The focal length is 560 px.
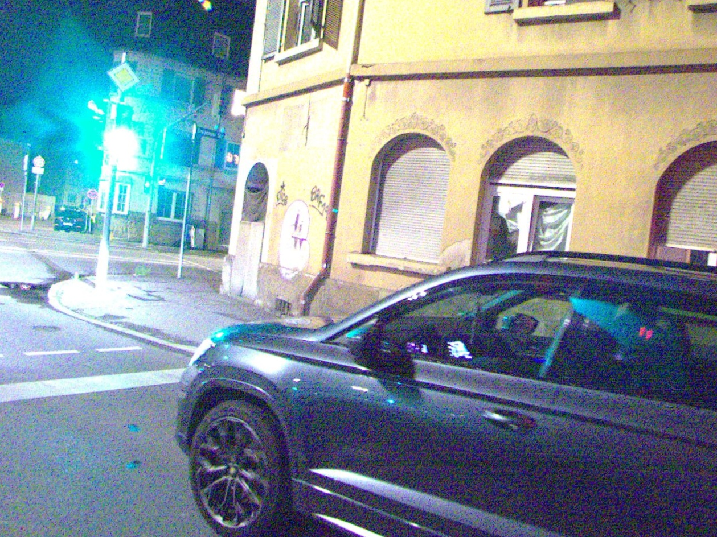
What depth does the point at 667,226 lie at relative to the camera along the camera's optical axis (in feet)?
20.9

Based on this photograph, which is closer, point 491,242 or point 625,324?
point 625,324

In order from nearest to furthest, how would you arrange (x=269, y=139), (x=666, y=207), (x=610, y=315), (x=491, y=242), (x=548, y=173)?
1. (x=610, y=315)
2. (x=666, y=207)
3. (x=548, y=173)
4. (x=491, y=242)
5. (x=269, y=139)

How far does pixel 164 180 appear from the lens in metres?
28.8

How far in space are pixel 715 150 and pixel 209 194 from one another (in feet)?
98.6

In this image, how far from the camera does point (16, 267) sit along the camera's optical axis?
14289 millimetres

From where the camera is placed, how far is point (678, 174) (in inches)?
247

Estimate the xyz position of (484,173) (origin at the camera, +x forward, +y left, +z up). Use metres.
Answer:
(7.51, -1.72, 1.24)

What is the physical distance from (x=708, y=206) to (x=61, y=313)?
9.05 metres

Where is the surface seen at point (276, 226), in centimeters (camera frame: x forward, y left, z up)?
(1060, 148, 75)

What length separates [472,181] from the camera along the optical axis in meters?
7.52

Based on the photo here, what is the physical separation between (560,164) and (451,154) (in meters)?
1.49

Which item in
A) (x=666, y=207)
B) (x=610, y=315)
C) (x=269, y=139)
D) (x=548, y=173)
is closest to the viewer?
(x=610, y=315)

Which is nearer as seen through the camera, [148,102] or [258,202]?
[258,202]

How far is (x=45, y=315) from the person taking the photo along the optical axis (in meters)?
8.69

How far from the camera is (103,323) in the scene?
8503mm

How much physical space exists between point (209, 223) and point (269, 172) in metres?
23.5

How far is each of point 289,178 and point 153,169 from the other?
66.8 feet

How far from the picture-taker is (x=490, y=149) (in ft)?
24.2

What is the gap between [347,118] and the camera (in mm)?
8737

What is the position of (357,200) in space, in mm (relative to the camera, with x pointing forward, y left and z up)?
(8623, -11, 1002)

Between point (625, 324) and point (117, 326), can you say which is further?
point (117, 326)

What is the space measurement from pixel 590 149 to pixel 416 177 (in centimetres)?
262
